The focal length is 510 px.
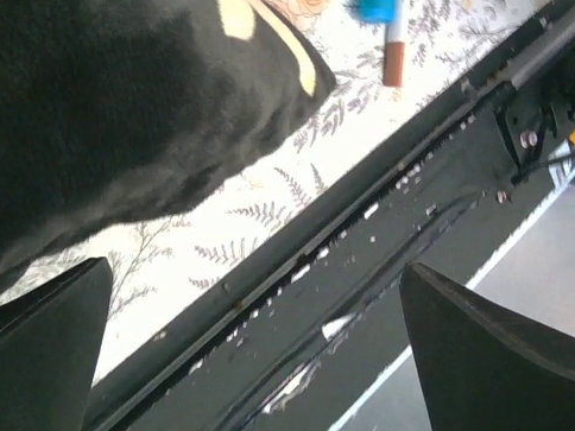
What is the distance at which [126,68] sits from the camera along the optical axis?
0.454 ft

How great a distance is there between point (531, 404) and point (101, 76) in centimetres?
12.2

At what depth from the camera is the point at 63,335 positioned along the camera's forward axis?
0.365 feet

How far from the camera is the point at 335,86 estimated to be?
33.5cm

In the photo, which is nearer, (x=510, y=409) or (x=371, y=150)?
(x=510, y=409)

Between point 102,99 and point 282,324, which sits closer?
point 102,99

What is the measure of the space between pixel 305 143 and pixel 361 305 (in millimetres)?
131

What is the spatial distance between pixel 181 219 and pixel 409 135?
18.5 centimetres

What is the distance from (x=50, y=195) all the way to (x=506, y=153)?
0.395m

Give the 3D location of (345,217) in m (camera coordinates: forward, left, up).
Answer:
(0.364, -0.040, -0.002)

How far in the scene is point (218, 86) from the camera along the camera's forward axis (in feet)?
0.569

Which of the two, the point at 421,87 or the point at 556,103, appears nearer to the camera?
the point at 421,87

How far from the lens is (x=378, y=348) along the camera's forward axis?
0.399 meters

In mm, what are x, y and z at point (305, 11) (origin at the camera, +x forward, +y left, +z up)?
(321, -11, 129)

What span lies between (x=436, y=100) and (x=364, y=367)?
21.2 cm

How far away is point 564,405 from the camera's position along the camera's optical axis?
0.072 metres

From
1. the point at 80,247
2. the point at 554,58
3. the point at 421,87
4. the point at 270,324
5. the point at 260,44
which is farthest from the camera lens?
the point at 554,58

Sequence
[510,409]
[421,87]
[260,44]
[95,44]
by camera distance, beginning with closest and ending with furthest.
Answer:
[510,409] → [95,44] → [260,44] → [421,87]

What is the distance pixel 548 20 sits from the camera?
0.445m

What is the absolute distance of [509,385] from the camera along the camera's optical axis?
87 millimetres

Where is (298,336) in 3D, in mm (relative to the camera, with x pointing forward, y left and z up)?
(359, -7, -84)

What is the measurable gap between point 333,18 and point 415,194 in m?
0.145

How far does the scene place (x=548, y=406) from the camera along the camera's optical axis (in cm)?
7.6
